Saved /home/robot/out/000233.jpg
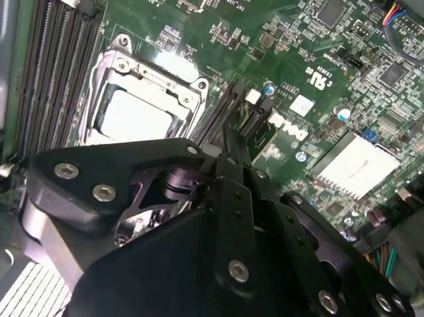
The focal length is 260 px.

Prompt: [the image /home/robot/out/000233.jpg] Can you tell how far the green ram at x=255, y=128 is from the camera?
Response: 18.7cm

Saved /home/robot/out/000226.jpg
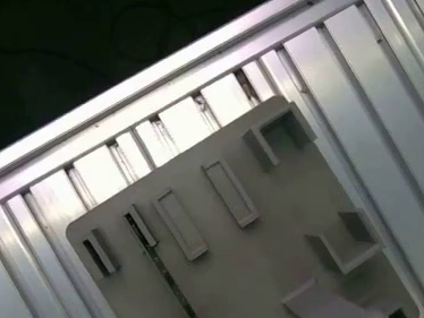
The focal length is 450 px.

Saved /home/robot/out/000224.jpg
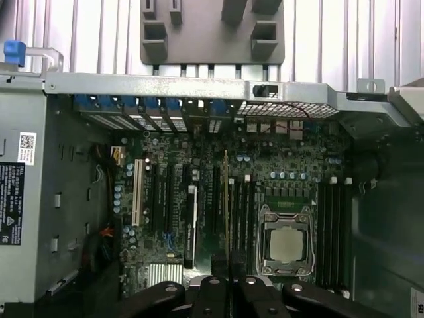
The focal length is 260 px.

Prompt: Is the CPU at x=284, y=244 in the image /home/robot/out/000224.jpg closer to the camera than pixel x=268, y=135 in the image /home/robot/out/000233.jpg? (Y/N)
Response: N

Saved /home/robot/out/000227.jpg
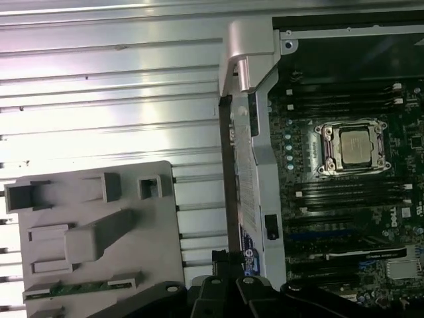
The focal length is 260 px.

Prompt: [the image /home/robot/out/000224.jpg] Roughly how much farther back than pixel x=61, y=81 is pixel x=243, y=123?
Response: 14.7cm

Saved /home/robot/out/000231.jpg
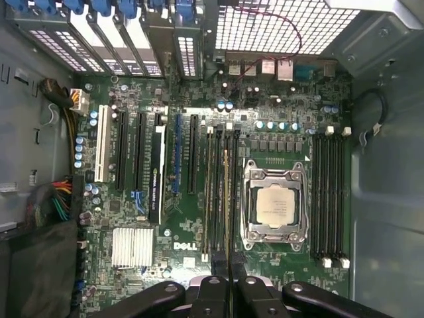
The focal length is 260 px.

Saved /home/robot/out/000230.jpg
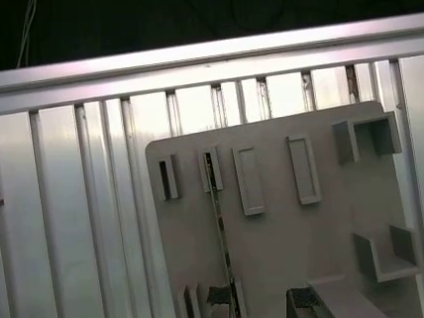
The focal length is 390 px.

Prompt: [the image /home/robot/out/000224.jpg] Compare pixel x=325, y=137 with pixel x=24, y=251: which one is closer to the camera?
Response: pixel x=24, y=251

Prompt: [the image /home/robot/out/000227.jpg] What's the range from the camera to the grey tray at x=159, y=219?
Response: 36.4cm

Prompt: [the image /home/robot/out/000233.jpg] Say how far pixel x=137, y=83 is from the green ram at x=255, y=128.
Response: 8.6cm

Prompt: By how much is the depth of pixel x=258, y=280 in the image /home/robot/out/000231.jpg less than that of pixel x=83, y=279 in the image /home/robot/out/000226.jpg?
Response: 23.7cm

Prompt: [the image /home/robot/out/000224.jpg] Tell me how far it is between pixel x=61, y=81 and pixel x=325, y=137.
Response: 31.8cm

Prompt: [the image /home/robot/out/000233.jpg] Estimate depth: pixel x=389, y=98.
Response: 17.5cm

